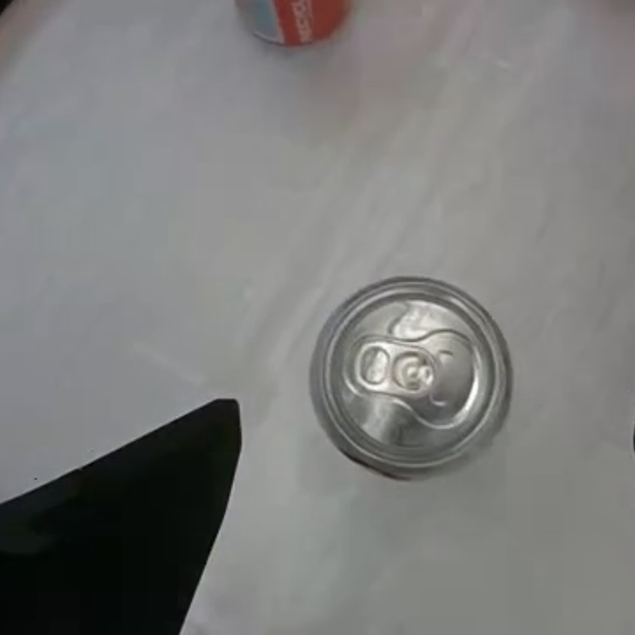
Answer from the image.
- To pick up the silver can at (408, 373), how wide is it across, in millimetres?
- About 61 mm
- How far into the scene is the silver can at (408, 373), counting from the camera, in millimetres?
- About 171 mm
